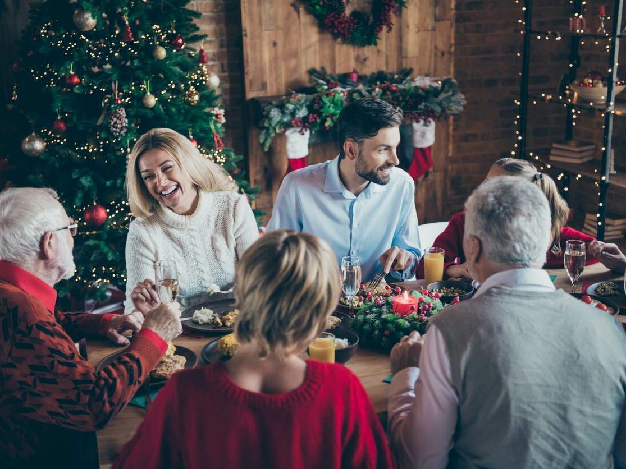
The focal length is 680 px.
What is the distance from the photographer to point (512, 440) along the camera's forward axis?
1.43m

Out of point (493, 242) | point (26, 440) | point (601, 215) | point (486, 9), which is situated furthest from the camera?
point (486, 9)

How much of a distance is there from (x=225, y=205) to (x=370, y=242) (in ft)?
2.19

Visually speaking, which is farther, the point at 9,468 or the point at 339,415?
the point at 9,468

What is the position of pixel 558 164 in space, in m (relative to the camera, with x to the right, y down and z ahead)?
(1.77, -0.51, 4.90)

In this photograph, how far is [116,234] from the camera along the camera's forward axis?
3.78 m

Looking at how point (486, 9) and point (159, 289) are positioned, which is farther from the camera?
point (486, 9)

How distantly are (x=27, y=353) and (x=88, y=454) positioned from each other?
0.56 meters

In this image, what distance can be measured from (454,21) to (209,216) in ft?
10.9

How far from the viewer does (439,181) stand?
17.9 ft

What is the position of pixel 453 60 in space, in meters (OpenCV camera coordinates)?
(1.10, -1.36, 5.33)

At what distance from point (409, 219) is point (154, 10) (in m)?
1.85

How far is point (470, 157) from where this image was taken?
5.60 m

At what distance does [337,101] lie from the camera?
467 centimetres

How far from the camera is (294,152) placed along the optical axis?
4759 millimetres

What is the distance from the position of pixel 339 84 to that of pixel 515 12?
168cm

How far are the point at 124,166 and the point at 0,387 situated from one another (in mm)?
2187

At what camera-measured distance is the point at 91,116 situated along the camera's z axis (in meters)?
3.65

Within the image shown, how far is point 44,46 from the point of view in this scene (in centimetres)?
348

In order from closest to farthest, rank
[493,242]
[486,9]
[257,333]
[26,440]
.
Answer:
[257,333]
[493,242]
[26,440]
[486,9]

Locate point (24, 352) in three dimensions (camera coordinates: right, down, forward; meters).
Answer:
(-0.69, 0.28, 1.63)

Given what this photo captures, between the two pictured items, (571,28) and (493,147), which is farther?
(493,147)

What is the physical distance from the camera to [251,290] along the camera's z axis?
1.27 meters
